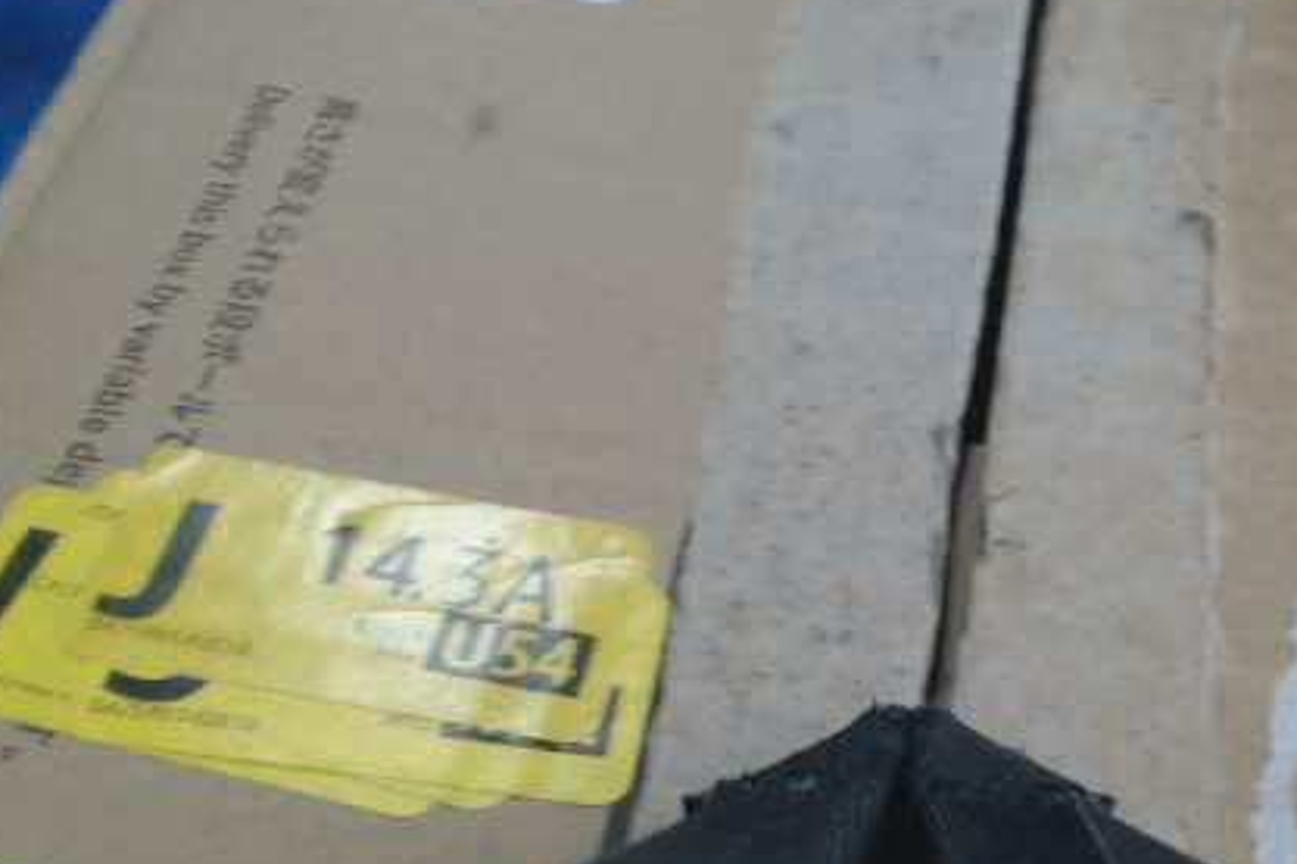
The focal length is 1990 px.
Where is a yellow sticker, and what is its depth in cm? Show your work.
Location: (250, 572)
Endpoints: (108, 550), (660, 648)
Apparent span = √((660 − 108)² + (648 − 550)²) = 561 px
Physical span ≈ 5.5 cm
Depth = focal length × physical span / apparent span = 1990 × 5.5 / 561 = 19.5 cm
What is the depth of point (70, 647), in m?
0.186
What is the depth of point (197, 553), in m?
0.194
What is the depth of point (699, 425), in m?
0.212
